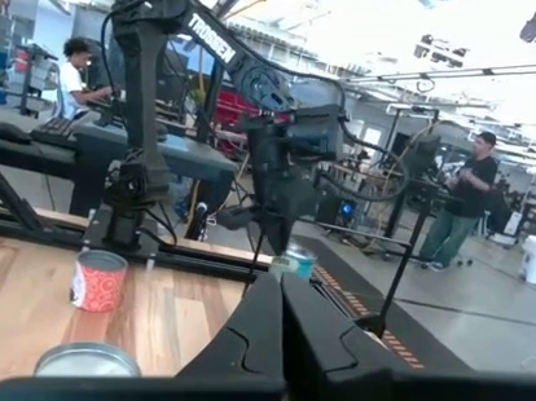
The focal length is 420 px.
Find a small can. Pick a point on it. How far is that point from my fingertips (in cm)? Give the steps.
Where the fingertips would meet: pixel (273, 293), depth ≈ 10.9 cm
Small can: pixel (297, 260), depth ≈ 65.6 cm
Ahead = object depth - fingertip depth = 65.6 - 10.9 = 54.7 cm
Right of the fingertips ≈ 9.0 cm
Down from the fingertips ≈ 4.2 cm
Total distance = √(ahead² + right² + down²) = √(54.7² + 9.0² + 4.2²) = 55.6 cm
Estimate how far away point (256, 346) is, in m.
0.067
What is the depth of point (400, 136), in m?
4.593
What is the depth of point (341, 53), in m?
4.622
